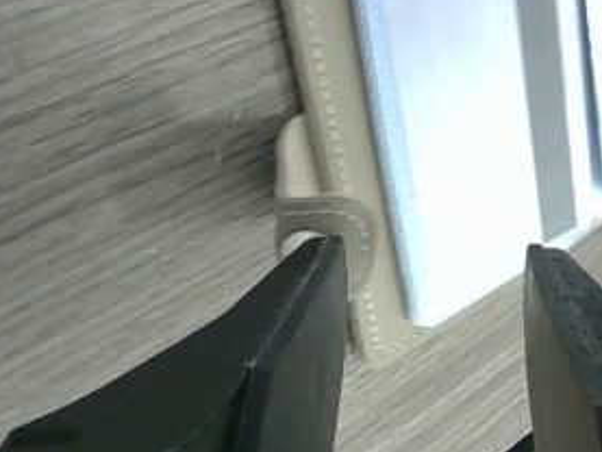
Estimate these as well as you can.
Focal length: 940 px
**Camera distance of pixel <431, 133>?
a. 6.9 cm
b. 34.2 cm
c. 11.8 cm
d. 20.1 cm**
d. 20.1 cm

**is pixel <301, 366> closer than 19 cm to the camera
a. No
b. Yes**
b. Yes

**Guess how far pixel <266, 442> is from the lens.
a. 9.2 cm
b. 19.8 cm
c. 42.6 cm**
a. 9.2 cm

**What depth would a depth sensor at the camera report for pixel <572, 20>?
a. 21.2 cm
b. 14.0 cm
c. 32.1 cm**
a. 21.2 cm

